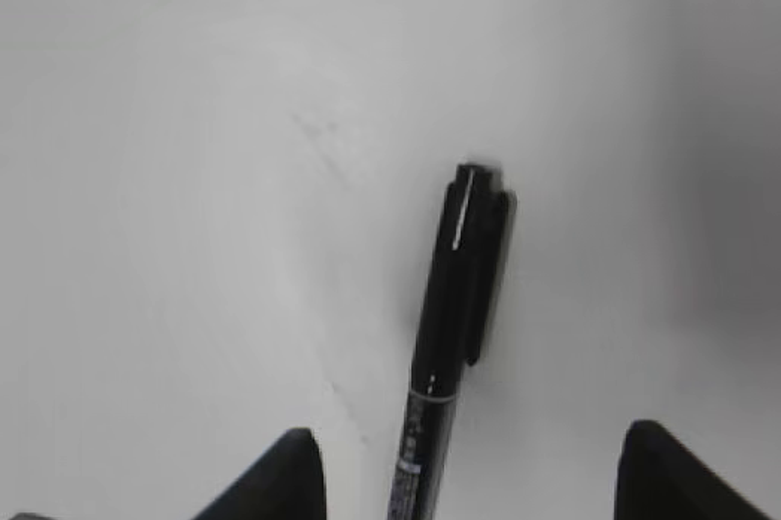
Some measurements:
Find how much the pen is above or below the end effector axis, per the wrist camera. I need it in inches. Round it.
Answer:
Up by 1 inch
